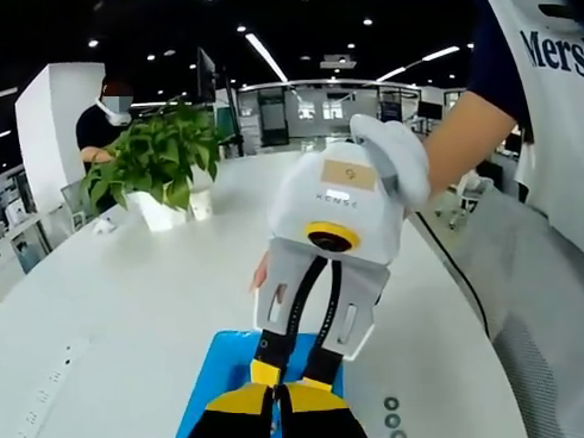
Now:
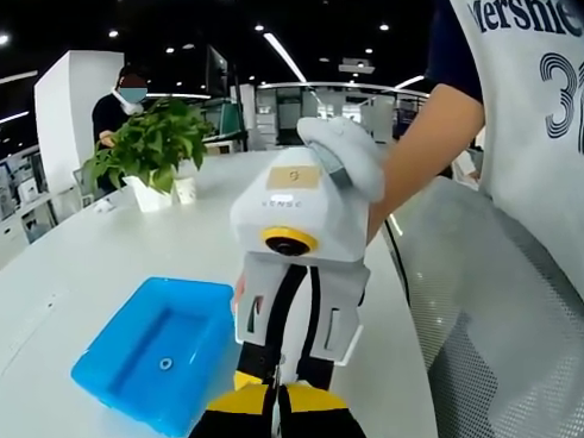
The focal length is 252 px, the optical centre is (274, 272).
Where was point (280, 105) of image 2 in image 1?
[262, 106]
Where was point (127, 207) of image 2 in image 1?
[132, 226]
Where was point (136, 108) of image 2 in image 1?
[123, 118]
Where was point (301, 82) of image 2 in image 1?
[282, 82]
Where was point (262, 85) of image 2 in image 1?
[243, 87]
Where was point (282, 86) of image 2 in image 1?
[264, 87]
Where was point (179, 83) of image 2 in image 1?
[160, 92]
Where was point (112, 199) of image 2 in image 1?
[113, 218]
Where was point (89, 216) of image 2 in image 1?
[89, 237]
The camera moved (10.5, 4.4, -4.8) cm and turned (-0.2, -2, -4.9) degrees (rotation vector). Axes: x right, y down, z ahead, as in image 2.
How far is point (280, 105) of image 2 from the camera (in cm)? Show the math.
Match in image 1: (262, 106)
Lens distortion: too large to triangulate
Estimated depth ≈ 518.6 cm
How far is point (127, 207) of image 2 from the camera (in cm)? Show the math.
Match in image 1: (132, 226)
Lens distortion: too large to triangulate
Estimated depth ≈ 76.2 cm
